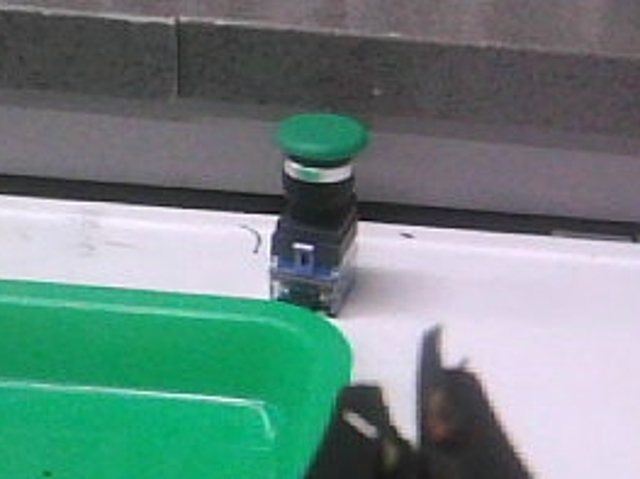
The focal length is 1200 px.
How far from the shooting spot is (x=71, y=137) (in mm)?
569

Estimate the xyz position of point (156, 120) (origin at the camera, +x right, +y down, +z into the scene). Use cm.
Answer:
(-7.6, -5.6, 55.9)

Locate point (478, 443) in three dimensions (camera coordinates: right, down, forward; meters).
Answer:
(0.013, 0.016, 0.098)

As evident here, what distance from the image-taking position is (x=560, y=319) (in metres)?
0.50

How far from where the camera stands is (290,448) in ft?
1.30

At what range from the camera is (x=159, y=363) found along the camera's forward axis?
1.438 feet

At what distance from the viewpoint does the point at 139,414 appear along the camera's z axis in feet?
1.41

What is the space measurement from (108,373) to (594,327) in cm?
19.9

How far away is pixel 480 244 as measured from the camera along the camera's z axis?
21.84 inches

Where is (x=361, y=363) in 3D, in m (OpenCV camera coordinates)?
(0.016, 0.048, 0.469)

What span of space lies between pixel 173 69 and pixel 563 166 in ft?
0.61

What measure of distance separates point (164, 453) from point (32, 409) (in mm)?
52

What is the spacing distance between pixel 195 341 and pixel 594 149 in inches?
8.59

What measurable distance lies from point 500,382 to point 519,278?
0.263 feet

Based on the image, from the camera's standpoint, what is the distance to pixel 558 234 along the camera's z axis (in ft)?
1.87

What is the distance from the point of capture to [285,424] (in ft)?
1.39

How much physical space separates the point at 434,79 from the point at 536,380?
5.69 inches

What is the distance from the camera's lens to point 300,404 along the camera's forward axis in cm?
41.2
